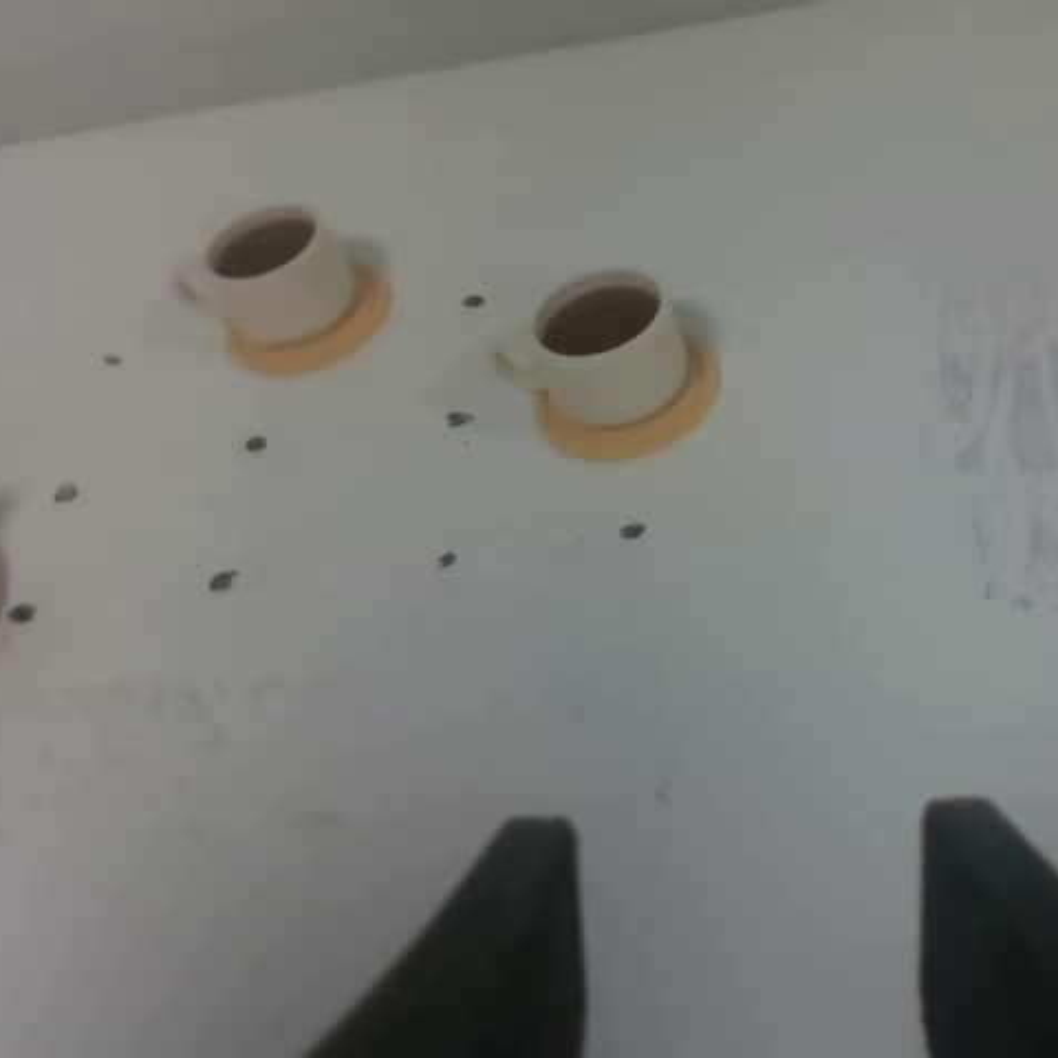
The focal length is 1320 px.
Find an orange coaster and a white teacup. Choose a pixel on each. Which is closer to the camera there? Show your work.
Orange coaster: at (289, 358), depth ≈ 57.6 cm
White teacup: at (605, 342), depth ≈ 51.1 cm
Depths: 51.1 < 57.6
Answer: white teacup
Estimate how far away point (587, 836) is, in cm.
40.2
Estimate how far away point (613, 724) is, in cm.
42.6
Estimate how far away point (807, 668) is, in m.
0.424
